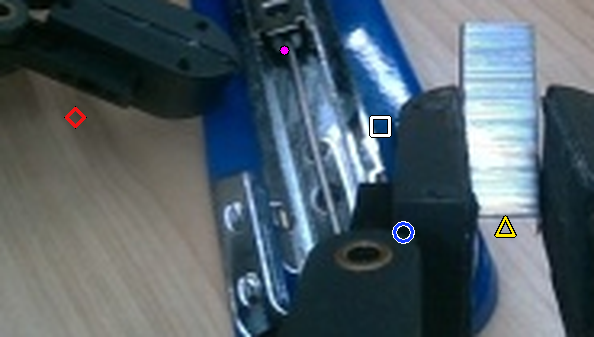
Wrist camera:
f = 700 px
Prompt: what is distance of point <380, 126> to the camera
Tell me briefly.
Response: The distance between the lens and point <380, 126> is 16.5 cm.

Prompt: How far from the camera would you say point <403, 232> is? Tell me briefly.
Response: Seen from the camera, point <403, 232> lies at a depth of 7.3 cm.

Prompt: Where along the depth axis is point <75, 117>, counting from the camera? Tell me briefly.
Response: Seen from the camera, point <75, 117> lies at a depth of 20.8 cm.

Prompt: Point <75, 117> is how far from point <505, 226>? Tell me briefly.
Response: The straight-line distance between point <505, 226> and point <75, 117> is 12.2 cm.

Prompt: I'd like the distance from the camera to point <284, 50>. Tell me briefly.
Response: Point <284, 50> appears at a camera distance of 16.9 cm.

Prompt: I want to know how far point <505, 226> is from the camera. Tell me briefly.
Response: Point <505, 226> appears at a camera distance of 16.3 cm.

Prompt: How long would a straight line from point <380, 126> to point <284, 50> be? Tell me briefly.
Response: As the crow flies, point <380, 126> to point <284, 50> is 2.9 cm.

